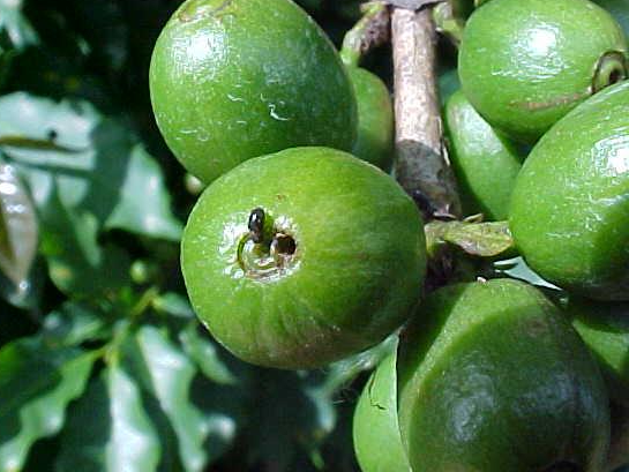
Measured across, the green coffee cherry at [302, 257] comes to 14mm.
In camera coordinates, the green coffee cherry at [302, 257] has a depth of 84mm.
